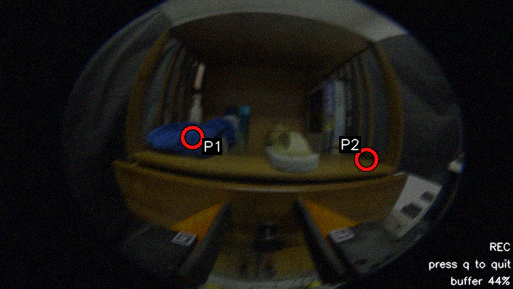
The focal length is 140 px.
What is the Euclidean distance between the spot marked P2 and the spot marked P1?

Somewhere around 41.6 centimetres.

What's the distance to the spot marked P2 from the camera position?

I'd say 28.6 centimetres.

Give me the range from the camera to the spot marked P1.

23.0 centimetres.

